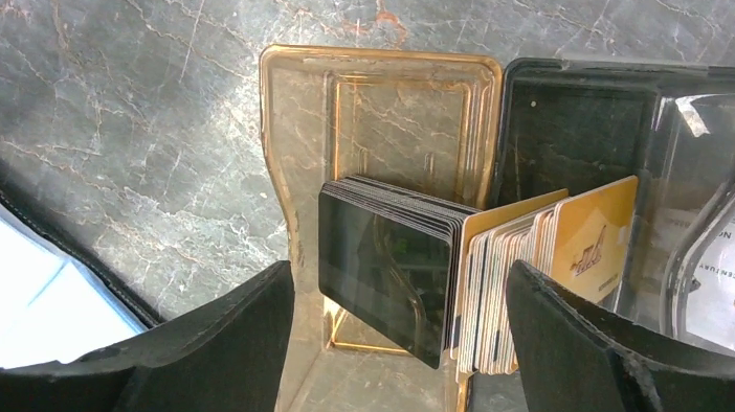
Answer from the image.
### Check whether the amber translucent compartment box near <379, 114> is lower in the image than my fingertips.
no

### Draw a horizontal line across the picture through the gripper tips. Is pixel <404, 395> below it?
yes

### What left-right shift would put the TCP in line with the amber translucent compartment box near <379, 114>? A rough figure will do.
left: 1 centimeter

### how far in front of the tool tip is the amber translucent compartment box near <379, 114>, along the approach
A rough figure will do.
9 centimeters

